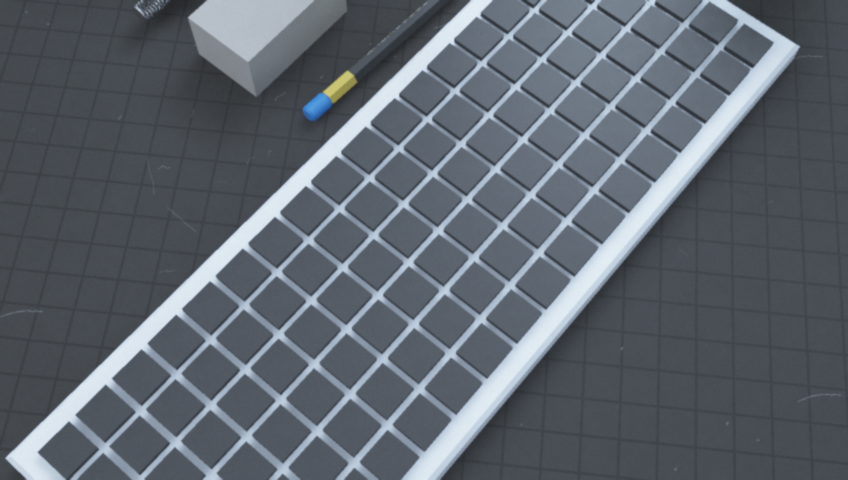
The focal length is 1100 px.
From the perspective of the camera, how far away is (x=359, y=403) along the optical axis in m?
0.427

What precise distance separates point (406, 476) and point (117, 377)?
4.67 inches

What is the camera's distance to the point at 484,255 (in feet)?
1.478

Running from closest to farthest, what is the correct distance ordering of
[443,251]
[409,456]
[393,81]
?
1. [409,456]
2. [443,251]
3. [393,81]

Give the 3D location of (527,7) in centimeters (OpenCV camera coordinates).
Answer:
(4.7, -10.6, 50.3)

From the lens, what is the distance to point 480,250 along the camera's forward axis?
17.91 inches

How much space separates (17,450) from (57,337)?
53 millimetres

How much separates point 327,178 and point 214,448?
12.2 centimetres

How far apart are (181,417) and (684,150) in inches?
9.35

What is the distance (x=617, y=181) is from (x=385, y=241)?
0.333ft

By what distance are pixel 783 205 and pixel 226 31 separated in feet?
0.837

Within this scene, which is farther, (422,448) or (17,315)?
(17,315)

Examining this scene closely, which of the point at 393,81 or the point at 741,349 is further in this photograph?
the point at 393,81

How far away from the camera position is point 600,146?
18.74 inches

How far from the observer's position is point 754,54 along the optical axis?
49.3 cm

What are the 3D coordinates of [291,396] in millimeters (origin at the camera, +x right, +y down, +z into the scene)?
(-51, 60, 425)

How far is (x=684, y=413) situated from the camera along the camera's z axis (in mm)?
441

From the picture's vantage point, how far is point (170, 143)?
49.1cm

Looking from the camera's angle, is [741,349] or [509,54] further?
[509,54]

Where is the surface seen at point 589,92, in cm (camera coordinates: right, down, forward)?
(7.3, -6.5, 48.8)

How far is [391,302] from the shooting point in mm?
444

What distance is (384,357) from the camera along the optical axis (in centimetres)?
43.5

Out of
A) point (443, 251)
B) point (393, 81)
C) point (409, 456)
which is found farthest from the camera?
point (393, 81)
